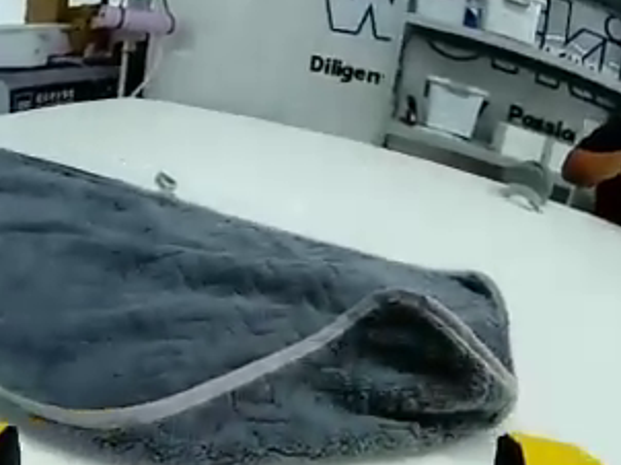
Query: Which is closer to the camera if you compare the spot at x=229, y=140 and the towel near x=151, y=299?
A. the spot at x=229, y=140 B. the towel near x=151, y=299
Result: B
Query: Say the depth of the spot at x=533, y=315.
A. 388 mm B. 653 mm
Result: A
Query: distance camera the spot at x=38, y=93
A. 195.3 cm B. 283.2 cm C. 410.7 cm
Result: A
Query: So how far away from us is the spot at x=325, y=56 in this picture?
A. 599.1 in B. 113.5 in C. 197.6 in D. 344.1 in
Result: B
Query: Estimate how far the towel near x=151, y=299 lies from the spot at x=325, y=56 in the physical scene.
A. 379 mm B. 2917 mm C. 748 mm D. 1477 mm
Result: B
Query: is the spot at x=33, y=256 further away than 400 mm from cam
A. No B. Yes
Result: A
